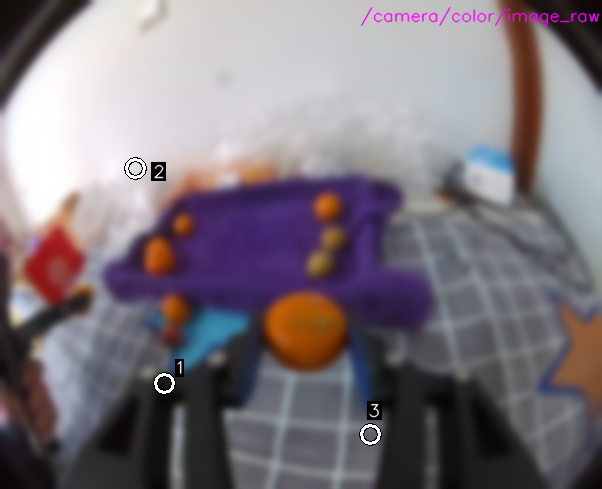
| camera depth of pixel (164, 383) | 6.2 centimetres |
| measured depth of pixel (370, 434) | 11.5 centimetres |
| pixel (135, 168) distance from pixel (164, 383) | 71.8 centimetres |
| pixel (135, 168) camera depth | 52.1 centimetres |
